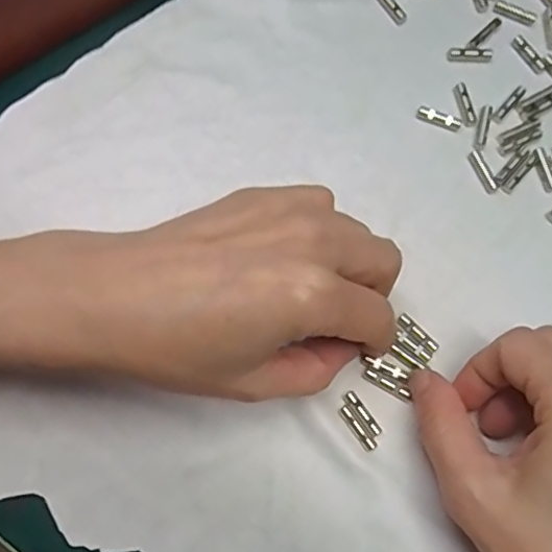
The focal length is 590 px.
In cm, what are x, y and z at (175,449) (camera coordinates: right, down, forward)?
(-4.0, 7.0, 23.3)

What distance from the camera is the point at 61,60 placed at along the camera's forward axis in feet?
0.89

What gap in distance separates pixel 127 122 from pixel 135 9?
58 mm

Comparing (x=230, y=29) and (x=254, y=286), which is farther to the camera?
(x=230, y=29)

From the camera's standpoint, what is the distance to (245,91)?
0.899 ft

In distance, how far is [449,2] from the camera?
0.29 m

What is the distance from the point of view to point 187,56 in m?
0.28

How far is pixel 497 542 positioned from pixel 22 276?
171 millimetres

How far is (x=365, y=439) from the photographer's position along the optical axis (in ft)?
0.76

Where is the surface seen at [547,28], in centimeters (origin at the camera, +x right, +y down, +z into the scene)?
(12.8, -11.6, 28.2)

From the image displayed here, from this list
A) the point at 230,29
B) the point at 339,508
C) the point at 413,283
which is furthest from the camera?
the point at 230,29

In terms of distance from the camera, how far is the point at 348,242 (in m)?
0.20

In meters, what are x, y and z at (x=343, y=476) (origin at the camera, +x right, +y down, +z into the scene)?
(0.027, 0.079, 0.229)

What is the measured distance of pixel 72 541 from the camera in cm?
22.0

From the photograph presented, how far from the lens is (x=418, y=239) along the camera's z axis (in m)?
0.26

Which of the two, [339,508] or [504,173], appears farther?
[504,173]

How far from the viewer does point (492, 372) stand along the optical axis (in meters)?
0.22

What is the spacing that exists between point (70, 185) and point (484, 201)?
184 millimetres

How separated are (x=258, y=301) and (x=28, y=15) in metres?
0.18

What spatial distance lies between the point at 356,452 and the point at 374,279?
0.07m

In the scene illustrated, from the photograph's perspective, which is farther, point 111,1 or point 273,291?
point 111,1

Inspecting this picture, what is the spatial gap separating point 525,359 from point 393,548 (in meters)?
0.09

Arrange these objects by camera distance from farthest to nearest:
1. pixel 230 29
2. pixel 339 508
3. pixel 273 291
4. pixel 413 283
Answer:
pixel 230 29 → pixel 413 283 → pixel 339 508 → pixel 273 291
